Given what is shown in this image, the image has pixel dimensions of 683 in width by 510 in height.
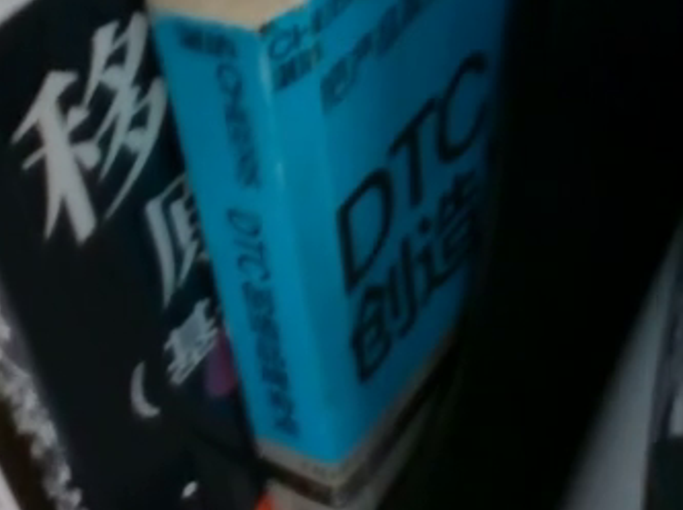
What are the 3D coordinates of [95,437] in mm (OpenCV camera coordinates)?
(-43, 32, 220)

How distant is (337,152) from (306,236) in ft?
0.05

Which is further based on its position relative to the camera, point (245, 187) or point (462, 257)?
point (462, 257)

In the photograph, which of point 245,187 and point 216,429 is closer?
point 245,187

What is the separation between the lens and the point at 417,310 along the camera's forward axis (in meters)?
0.26

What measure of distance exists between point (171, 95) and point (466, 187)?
8.2 cm

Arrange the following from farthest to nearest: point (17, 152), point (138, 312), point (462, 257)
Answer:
1. point (462, 257)
2. point (138, 312)
3. point (17, 152)

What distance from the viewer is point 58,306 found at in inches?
7.75

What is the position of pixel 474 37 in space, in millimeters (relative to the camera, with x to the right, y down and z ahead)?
(26, -42, 237)

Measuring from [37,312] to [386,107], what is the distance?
0.07m

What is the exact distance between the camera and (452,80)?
0.772 feet

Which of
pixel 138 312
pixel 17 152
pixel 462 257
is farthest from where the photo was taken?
pixel 462 257

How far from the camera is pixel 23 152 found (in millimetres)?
177

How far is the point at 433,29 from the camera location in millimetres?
221

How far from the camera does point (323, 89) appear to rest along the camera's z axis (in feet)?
0.64

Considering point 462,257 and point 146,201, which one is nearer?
point 146,201

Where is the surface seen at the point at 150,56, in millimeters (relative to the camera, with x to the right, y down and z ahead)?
(-30, -31, 190)

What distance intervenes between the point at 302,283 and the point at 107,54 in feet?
0.18

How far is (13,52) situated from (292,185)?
0.05m

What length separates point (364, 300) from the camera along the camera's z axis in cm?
23.6

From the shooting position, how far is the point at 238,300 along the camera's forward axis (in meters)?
0.23

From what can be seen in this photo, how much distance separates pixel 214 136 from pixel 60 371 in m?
0.05

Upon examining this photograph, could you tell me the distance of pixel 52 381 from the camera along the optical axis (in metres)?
0.20
